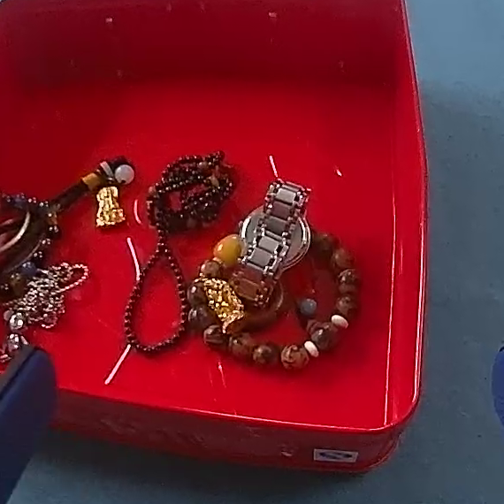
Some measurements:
Q1. Need depth of the watch @ x=276, y=232 from the camera.
A1. Roughly 23.6 cm from the viewpoint.

Q2. What would a ruler say the watch @ x=276, y=232 is, lengthwise?
A2. About 5.3 cm, I think.

Q3. I need the actual distance from the watch @ x=276, y=232 to the red tray @ x=296, y=77, not the on-screen one.
A3. It's about 12.8 cm.

